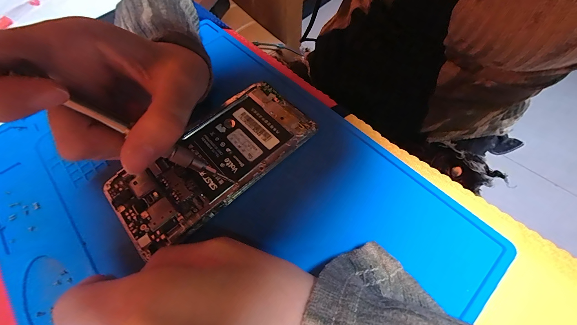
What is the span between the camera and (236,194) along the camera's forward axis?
0.162m

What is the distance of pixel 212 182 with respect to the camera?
16.7cm

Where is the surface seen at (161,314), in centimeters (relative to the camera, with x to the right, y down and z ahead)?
(-4.2, 5.0, 8.3)

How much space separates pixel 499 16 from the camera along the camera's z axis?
6.70 inches

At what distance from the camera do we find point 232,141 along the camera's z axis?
18.3 cm

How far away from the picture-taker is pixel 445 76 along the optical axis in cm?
26.9

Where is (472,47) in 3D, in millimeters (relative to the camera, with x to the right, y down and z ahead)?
(154, -97, 208)

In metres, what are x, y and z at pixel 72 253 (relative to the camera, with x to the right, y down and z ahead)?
(-0.133, 0.056, 0.153)

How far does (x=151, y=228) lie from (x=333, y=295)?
0.113 metres

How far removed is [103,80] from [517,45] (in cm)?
26.3

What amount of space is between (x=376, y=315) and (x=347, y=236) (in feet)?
0.183

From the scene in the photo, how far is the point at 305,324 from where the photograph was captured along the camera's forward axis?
9.5 cm

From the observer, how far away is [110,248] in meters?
0.153

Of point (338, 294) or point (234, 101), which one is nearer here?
point (338, 294)

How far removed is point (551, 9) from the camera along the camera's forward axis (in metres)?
0.149

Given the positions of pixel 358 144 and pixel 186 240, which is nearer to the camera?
pixel 186 240

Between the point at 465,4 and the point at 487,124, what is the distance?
190 millimetres

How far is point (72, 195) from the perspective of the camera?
0.560 feet

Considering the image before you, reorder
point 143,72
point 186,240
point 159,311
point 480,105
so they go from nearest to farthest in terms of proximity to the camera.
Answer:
point 159,311 → point 143,72 → point 186,240 → point 480,105

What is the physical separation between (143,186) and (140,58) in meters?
0.081

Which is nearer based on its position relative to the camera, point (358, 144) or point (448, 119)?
point (358, 144)

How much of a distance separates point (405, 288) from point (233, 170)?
123 mm

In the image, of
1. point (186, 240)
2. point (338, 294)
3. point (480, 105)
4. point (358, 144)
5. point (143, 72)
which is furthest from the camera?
point (480, 105)
